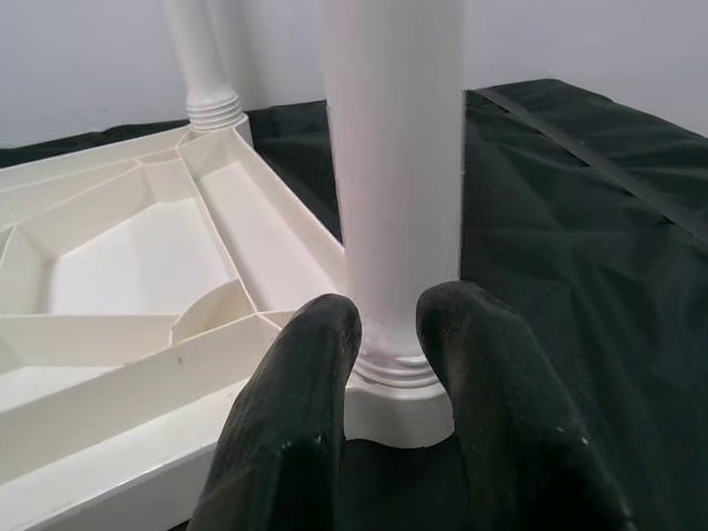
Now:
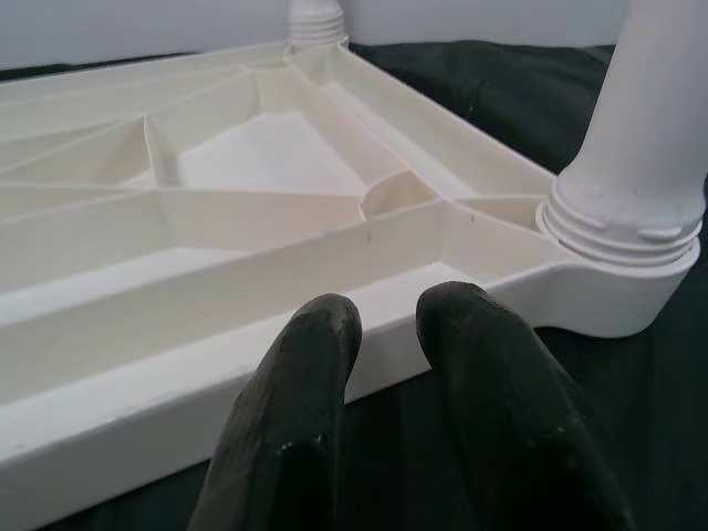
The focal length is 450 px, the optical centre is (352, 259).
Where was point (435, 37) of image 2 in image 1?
hidden
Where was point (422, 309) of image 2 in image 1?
on the gripper
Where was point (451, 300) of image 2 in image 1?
on the gripper
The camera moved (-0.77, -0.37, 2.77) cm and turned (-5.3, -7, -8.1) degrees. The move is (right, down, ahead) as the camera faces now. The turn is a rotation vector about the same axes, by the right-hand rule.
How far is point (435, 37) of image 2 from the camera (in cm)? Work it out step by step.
Match in image 1: hidden, so can't triangulate
Estimated depth ≈ 42.9 cm
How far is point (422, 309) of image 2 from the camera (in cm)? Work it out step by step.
Match in image 1: it moves with the camera, so can't triangulate
Estimated depth ≈ 9.9 cm
